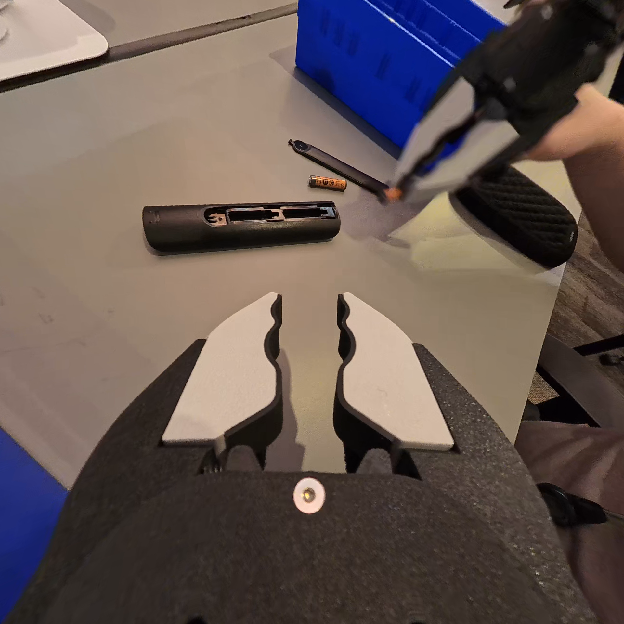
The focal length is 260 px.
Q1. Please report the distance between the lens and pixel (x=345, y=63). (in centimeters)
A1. 33.8

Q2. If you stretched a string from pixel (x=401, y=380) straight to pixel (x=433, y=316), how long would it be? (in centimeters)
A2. 21.8

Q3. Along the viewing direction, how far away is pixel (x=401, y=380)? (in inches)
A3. 3.1

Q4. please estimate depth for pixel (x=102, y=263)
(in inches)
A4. 8.3

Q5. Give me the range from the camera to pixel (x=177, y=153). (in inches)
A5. 10.7

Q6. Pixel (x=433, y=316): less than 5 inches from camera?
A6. No.

